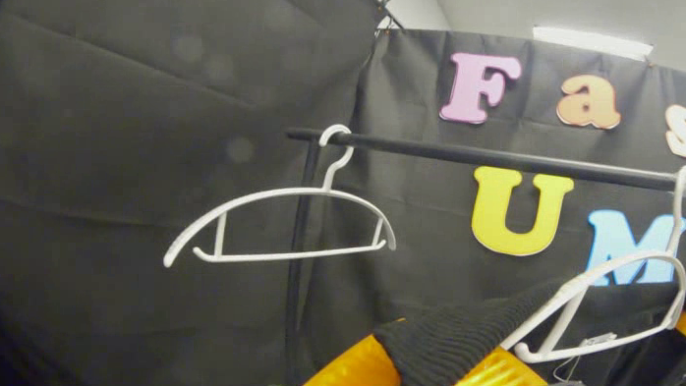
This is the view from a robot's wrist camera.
black upright post (x, y): (295, 296)
the spot at pixel (246, 40) vs the spot at pixel (540, 162) closest: the spot at pixel (540, 162)
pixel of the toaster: toaster not found
the black knit garment located at (453, 342) depth estimate: 98 millimetres
black rail (x, y): (560, 169)
distance between the spot at pixel (586, 91) and the spot at pixel (398, 60): 850 millimetres
